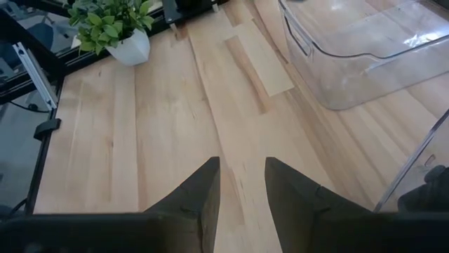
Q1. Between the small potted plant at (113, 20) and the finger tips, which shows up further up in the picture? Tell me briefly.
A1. In the picture, the small potted plant at (113, 20) appears further up.

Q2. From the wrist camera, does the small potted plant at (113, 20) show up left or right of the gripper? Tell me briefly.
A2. Left!

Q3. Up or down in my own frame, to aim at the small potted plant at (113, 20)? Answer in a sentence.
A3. Nudge it up.

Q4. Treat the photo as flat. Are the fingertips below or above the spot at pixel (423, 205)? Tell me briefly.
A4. In the photo, the fingertips are above the spot at pixel (423, 205).

